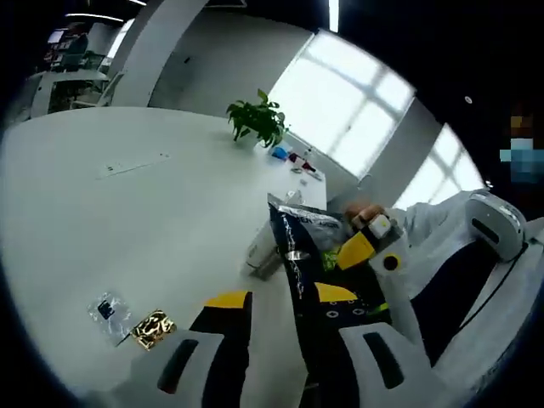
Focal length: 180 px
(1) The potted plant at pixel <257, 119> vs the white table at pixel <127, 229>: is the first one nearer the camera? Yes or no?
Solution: no
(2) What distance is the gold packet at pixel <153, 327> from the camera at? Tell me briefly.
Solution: Maybe 150 mm.
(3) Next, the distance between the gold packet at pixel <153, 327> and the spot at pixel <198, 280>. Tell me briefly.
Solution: Best guess: 117 mm.
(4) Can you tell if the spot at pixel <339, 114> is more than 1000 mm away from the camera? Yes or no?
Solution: yes
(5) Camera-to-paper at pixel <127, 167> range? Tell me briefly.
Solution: Roughly 339 mm from the viewpoint.
